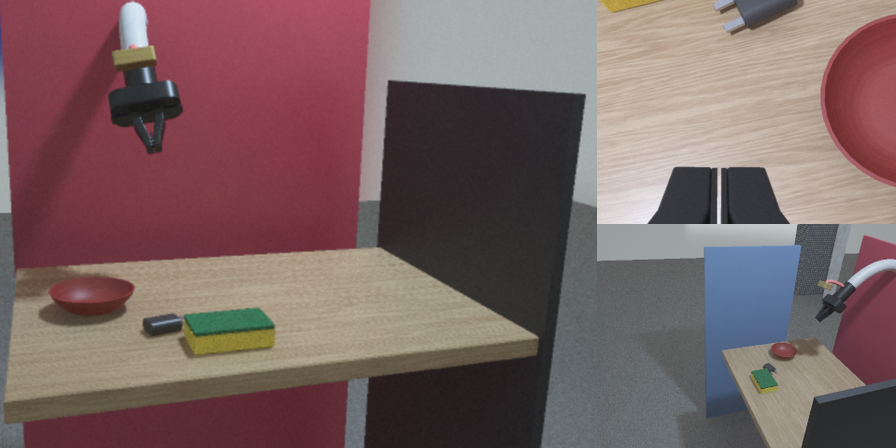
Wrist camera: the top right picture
Estimate, in the real 3D scene, the distance from point [797, 39] to point [875, 78].
6.8 centimetres.
Estimate, in the real 3D scene, the distance from point [731, 162] to point [768, 121].
4.2 centimetres.
Estimate, in the real 3D scene, the distance from point [803, 16] to point [854, 85].
7.4 centimetres.
Let me know the depth of point [768, 121].
37.3 centimetres.
